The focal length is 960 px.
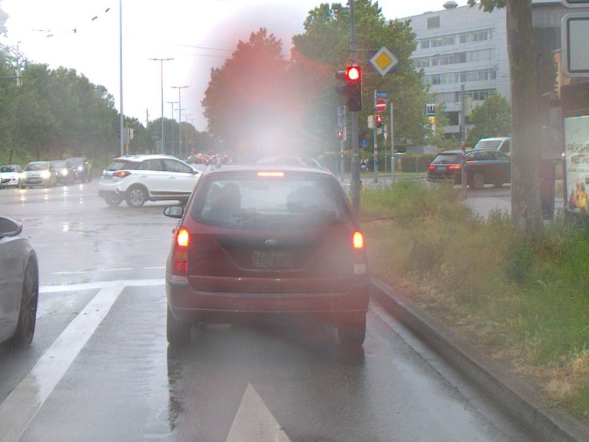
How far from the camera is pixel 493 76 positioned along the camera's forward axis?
27.4 feet

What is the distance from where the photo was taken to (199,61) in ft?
23.7

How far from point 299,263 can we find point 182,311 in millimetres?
963

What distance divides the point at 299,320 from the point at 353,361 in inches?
20.0

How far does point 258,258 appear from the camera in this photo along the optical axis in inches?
288

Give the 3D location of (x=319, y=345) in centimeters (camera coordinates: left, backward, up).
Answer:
(-19, -739, -90)

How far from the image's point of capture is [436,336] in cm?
821

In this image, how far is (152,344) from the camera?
8012mm

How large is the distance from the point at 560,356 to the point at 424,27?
303cm

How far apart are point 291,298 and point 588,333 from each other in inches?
86.6

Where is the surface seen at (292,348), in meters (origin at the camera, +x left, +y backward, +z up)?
(0.02, -7.41, -0.93)

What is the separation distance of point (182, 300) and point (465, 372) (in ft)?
8.50

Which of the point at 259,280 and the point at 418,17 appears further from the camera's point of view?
the point at 418,17

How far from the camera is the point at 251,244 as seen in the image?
290 inches

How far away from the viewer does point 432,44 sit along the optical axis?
27.5ft

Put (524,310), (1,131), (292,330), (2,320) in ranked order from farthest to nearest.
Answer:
1. (1,131)
2. (524,310)
3. (292,330)
4. (2,320)

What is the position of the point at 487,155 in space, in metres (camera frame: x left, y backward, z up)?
(-1.67, -8.39, 0.55)

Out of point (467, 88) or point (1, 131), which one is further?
point (1, 131)

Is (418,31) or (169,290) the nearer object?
(169,290)

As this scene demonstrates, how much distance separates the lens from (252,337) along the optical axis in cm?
732

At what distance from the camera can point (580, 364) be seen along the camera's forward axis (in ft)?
21.5

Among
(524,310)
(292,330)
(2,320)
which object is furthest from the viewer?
(524,310)

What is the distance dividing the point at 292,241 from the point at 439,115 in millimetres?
1945
